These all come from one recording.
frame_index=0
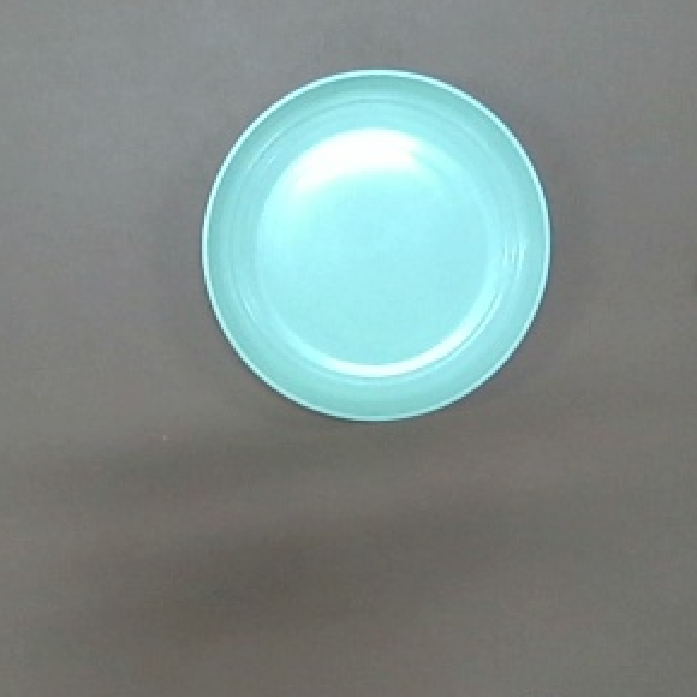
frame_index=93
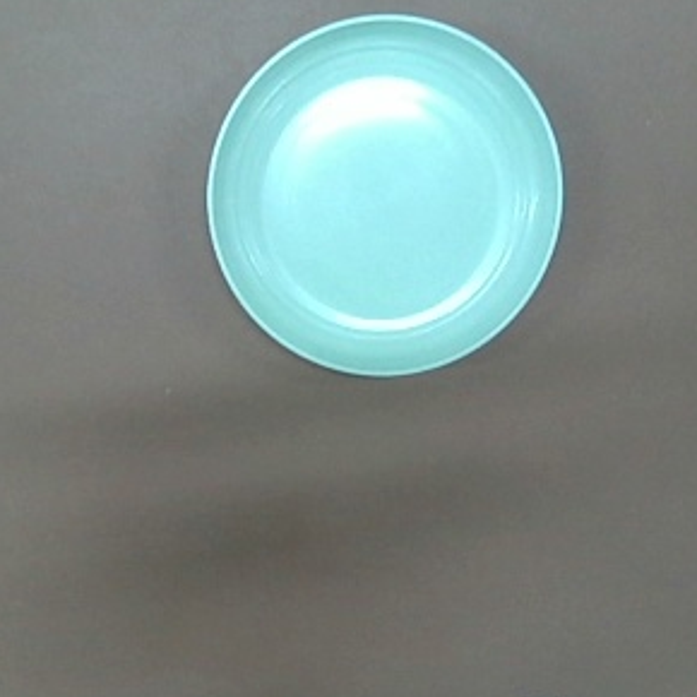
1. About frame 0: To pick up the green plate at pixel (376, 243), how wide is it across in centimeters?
~19.7 centimetres.
